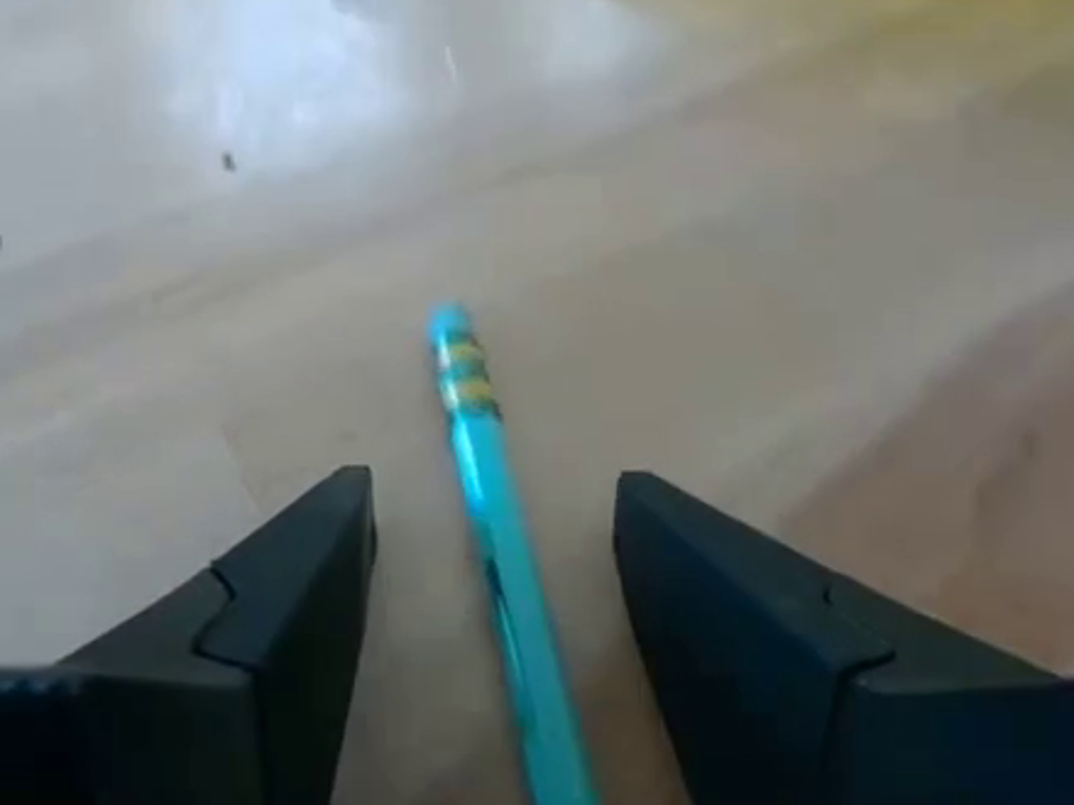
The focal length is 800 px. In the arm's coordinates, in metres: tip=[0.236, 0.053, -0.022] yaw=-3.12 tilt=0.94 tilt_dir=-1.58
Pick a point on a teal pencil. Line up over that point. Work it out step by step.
Teal pencil: pixel (475, 419)
Going straight down, the gripper lands at: (504, 514)
Gap right in the image ≈ -0.005 m
Gap up in the image ≈ 0.008 m
Image right, in the arm's axes = (cos(yaw), sin(yaw)) = (cos(-3.12), sin(-3.12)) = (-1.000, -0.022)
Image up, in the arm's axes = (-sin(yaw), cos(yaw)) = (0.022, -1.000)
Move = gap right × image right + gap up × image up = -0.005 × (-1.000, -0.022) + 0.008 × (0.022, -1.000) = (0.005, -0.008) m
Goal = tip + move = (0.236, 0.053) + (0.005, -0.008) = (0.241, 0.045) m
Length of the move = √(0.005² + (-0.008)²) = 0.009 m
Lined up to begin with (within 0.02 m)? 0.009 < 0.02, so yes
